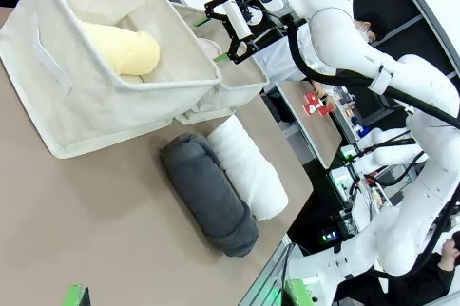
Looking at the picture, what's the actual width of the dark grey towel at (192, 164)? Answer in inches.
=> approximately 2.9 inches
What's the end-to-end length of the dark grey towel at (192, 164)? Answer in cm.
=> approximately 20.9 centimeters
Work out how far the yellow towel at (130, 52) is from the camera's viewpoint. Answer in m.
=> approximately 0.516 meters
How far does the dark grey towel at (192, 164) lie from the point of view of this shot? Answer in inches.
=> approximately 20.1 inches
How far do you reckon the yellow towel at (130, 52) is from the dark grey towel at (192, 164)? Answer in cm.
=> approximately 20.8 centimeters
